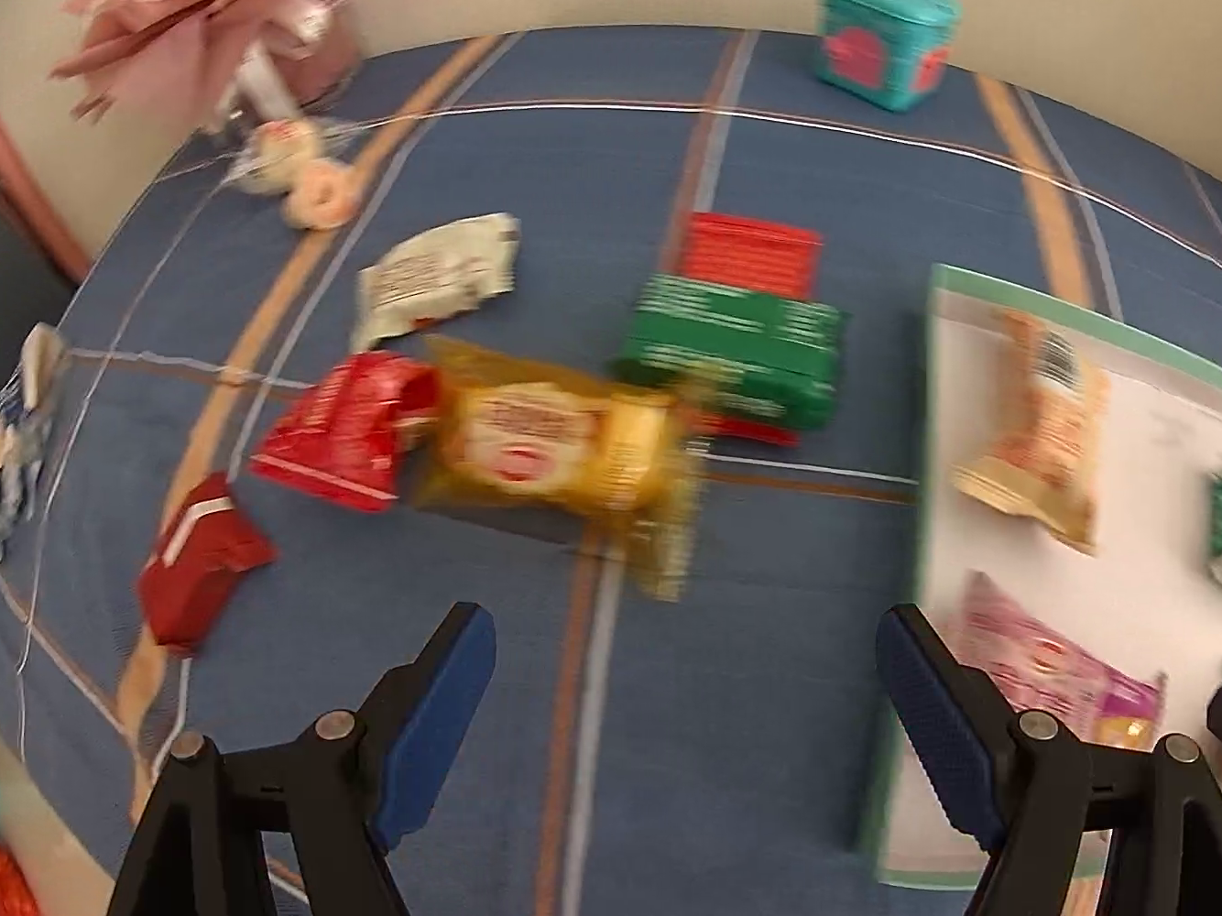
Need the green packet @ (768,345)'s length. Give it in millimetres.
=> It's about 72 millimetres long.
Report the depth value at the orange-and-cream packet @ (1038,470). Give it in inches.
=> About 6.4 inches.
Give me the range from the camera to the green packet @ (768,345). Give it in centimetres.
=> Approximately 18.6 centimetres.
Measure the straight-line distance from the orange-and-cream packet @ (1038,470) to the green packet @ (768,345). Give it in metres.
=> It comes to 0.103 metres.
